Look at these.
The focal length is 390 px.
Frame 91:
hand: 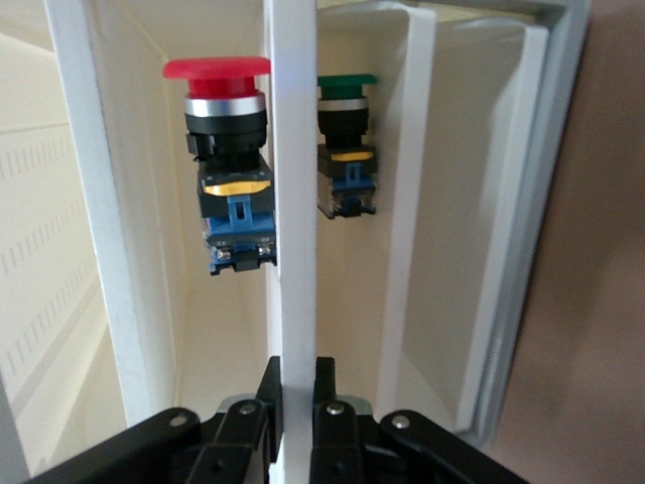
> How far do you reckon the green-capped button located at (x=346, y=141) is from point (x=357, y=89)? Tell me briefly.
That's roughly 27 millimeters.
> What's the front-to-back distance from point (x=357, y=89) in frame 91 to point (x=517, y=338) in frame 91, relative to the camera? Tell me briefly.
Point (x=517, y=338) in frame 91 is 37 millimeters farther back.
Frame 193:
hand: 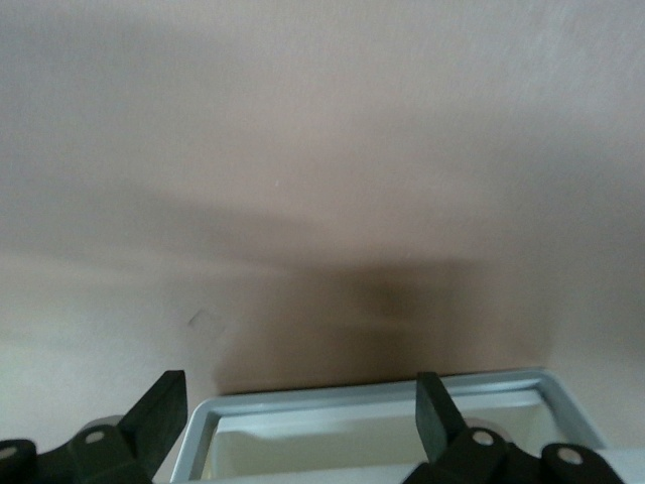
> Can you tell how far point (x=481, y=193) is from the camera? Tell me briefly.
237 millimeters, roughly.
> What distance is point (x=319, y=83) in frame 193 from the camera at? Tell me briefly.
That's 207 millimeters.
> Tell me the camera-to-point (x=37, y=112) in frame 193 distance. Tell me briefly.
Roughly 215 millimeters from the viewpoint.
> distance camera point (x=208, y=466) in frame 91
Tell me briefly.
88 millimeters, roughly.
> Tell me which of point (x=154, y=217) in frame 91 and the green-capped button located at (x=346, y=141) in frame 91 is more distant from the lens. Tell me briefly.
Point (x=154, y=217) in frame 91 is further away.
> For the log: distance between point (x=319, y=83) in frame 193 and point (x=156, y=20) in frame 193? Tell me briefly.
approx 87 millimeters
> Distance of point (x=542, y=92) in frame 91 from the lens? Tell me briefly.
Point (x=542, y=92) in frame 91 sits about 196 millimeters away.
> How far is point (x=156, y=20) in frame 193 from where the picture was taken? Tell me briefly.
Roughly 193 millimeters.
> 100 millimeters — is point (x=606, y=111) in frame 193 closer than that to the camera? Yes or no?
No
